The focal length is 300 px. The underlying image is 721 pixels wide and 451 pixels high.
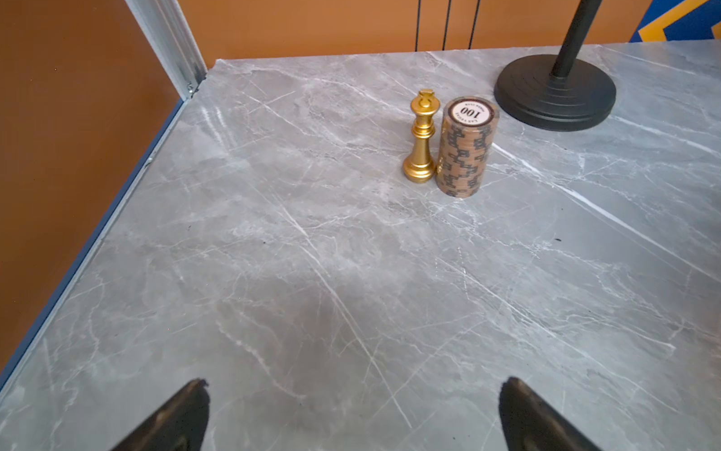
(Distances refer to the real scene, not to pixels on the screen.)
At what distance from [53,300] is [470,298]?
0.336m

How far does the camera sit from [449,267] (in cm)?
23.3

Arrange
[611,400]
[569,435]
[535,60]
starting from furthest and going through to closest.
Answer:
[535,60], [611,400], [569,435]

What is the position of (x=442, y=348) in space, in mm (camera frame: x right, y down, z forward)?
(54, 76, 202)

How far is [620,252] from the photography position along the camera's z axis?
9.07 inches

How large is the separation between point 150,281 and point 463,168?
26.8cm

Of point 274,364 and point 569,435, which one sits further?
point 274,364

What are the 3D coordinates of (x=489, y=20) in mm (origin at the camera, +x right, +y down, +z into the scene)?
(167, -249, 394)

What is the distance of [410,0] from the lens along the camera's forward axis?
1.254 feet

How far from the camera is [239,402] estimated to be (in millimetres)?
192

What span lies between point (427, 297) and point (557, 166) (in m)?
0.175

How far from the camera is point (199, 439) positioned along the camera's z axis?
8.9cm

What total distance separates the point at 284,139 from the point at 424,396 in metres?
0.265

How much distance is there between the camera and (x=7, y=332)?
8.68 inches

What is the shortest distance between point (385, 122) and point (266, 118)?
14.0 cm

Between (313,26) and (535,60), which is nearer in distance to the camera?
(535,60)

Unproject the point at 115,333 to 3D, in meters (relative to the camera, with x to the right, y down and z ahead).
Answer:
(-0.183, 0.075, 0.223)

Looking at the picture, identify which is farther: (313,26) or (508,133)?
(313,26)

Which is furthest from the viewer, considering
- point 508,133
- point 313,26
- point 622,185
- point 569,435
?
point 313,26

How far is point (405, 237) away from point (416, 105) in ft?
0.317

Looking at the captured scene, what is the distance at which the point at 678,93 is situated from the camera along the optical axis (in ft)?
1.065

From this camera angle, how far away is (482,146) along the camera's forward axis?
0.744 feet

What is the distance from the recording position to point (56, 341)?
8.79 inches
